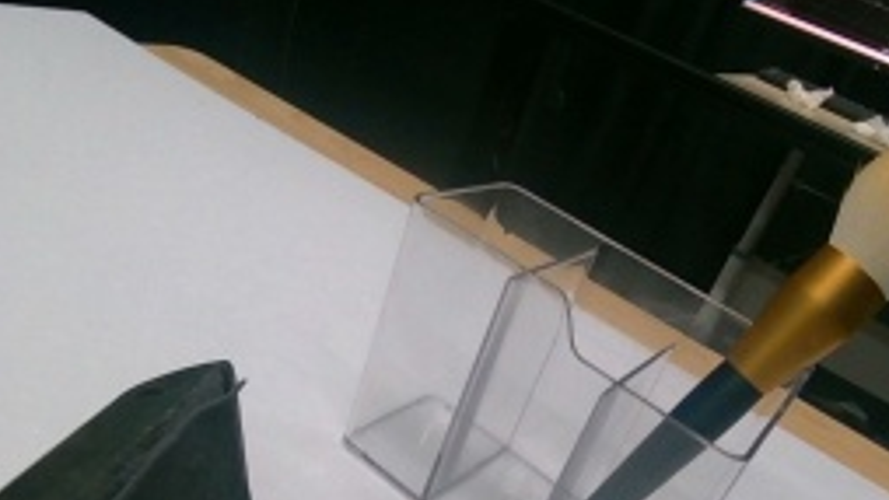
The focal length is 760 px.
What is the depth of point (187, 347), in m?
0.302
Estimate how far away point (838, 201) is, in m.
1.617
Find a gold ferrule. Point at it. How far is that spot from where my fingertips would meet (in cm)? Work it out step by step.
Where the fingertips would meet: pixel (573, 400), depth ≈ 11.2 cm
Gold ferrule: pixel (827, 302), depth ≈ 22.3 cm
Forward = object depth − fingertip depth = 22.3 − 11.2 = 11.1 cm
Right of the fingertips ≈ 8.4 cm
Down from the fingertips ≈ -2.1 cm
Total distance = √(forward² + right² + down²) = √(11.1² + 8.4² + (-2.1)²) = 14.1 cm
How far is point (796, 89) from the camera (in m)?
1.339
